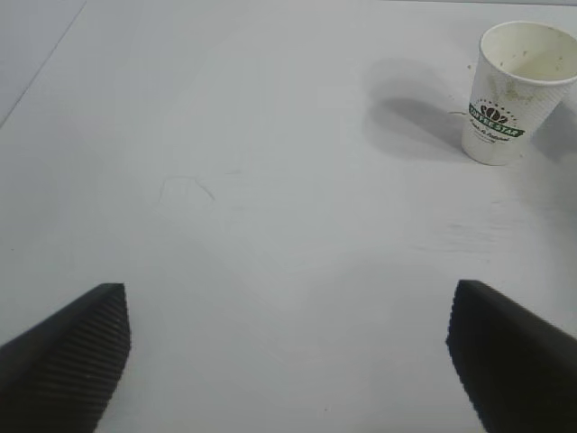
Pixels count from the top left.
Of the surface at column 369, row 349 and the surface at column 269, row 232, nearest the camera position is the surface at column 369, row 349.
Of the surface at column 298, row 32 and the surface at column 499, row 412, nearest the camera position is the surface at column 499, row 412.
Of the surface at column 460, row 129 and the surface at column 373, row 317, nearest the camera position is the surface at column 373, row 317.
